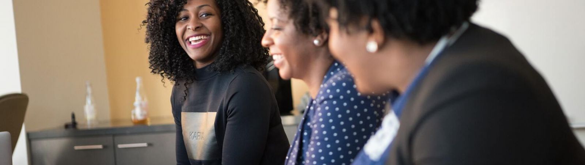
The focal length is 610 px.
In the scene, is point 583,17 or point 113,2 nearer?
point 583,17

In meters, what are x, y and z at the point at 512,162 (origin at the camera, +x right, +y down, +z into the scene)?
(0.22, 0.08, 0.62)

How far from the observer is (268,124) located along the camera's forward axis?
169 centimetres

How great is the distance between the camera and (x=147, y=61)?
384 cm

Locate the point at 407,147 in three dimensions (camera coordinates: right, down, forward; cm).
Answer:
(12, 7, 65)

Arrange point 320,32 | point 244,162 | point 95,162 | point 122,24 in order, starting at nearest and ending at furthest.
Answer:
point 320,32
point 244,162
point 95,162
point 122,24

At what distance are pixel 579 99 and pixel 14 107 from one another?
2681 millimetres

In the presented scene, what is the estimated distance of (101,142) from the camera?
3.24 metres

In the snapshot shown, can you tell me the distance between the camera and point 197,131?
1853mm

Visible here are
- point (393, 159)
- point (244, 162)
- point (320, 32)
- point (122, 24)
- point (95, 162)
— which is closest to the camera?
point (393, 159)

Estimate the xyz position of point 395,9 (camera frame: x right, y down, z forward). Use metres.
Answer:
(0.11, -0.08, 0.66)

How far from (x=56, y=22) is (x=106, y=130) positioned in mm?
839

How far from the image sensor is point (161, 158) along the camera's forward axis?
10.3 ft

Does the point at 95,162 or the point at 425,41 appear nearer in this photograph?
the point at 425,41

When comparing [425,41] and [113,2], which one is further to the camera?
[113,2]

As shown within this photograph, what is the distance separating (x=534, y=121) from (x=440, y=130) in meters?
0.10

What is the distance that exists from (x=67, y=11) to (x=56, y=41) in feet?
0.69

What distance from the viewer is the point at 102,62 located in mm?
3930

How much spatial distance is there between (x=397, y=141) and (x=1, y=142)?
92.5 inches

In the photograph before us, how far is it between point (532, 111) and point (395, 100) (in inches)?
10.5

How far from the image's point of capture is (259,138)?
1.67 m

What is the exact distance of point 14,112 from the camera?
3010mm

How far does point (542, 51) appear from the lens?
9.19 feet
